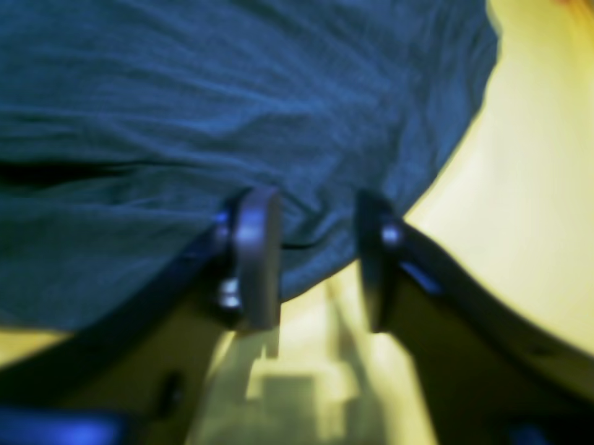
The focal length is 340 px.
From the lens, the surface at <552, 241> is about 0.25 metres away.
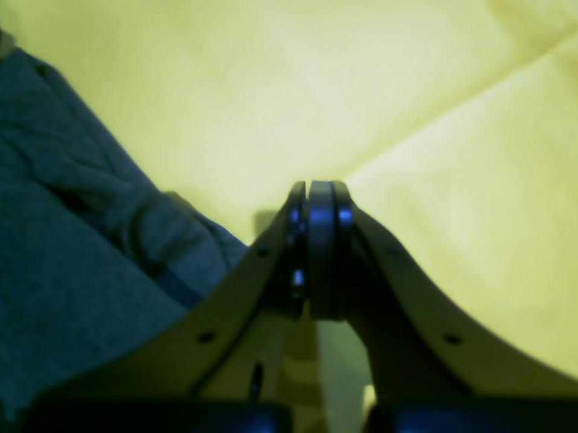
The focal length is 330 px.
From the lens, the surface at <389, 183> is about 0.15 metres away.
